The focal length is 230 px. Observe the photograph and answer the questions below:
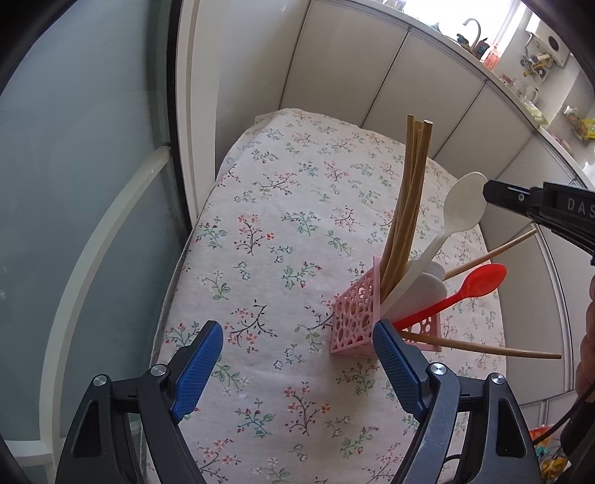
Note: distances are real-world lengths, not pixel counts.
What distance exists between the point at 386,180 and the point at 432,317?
34.6 cm

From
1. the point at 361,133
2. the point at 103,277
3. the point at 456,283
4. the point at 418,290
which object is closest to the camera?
the point at 103,277

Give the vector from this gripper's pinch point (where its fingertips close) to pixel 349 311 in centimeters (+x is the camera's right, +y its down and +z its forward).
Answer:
(5.1, 1.5, 9.5)

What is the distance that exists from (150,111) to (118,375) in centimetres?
24.8

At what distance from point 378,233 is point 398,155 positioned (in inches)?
12.18

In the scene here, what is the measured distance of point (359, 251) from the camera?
32.3cm

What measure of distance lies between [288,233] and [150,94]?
23.5 cm

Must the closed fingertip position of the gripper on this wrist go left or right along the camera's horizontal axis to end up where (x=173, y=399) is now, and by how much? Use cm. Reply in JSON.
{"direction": "left", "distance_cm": 4.2}

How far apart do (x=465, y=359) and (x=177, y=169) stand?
477 mm

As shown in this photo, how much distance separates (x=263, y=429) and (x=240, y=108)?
72.0 cm

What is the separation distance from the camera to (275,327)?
0.795 ft

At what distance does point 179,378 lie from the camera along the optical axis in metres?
0.066

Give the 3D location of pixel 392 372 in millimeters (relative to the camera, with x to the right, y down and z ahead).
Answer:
(40, 47, 83)

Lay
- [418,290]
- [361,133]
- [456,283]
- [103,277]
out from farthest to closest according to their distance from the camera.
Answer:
1. [361,133]
2. [456,283]
3. [418,290]
4. [103,277]

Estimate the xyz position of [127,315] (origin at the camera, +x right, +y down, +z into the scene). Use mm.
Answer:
(-169, 54, 176)

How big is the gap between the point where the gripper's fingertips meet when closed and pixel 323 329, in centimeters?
13.6

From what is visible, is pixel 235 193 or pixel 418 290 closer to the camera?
pixel 418 290

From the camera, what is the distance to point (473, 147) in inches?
31.18

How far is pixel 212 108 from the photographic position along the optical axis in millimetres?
192

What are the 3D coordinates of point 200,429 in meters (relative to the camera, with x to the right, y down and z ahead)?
(-0.097, 0.167, 0.168)

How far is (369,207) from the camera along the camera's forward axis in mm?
384

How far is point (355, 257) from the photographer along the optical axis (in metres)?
0.316

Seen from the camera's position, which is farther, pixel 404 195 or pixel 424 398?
pixel 404 195

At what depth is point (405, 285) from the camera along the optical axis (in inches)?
6.69

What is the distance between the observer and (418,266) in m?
0.161

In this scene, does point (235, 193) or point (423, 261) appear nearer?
point (423, 261)

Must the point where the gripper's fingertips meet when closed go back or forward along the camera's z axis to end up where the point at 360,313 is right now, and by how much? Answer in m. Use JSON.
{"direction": "forward", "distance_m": 0.067}
